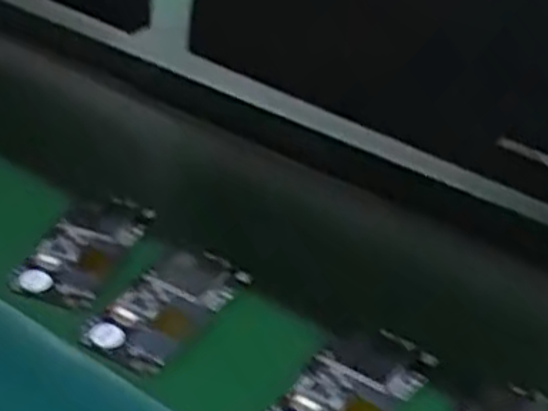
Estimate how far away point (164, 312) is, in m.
0.60
